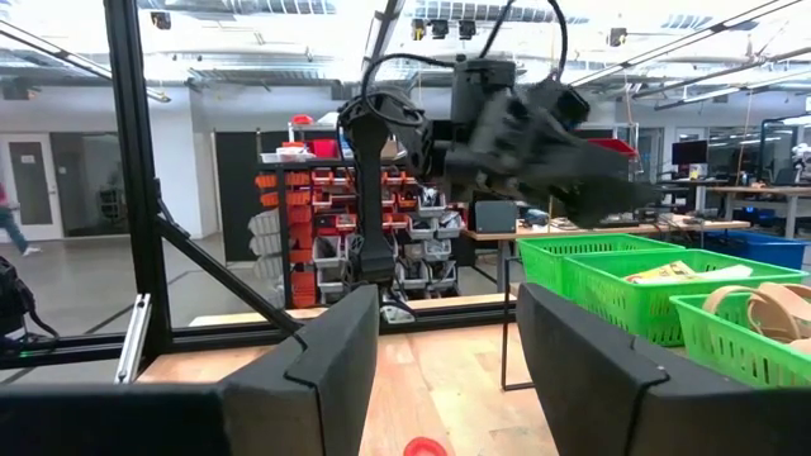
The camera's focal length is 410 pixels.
The approach depth from the fingertips to the basket at x=631, y=304 is about 7.2 inches.
In this camera frame, the fingers aim at the basket at x=631, y=304 once they move down.
The left-right offset of the basket at x=631, y=304 with respect to the end effector is 6.5 inches right.
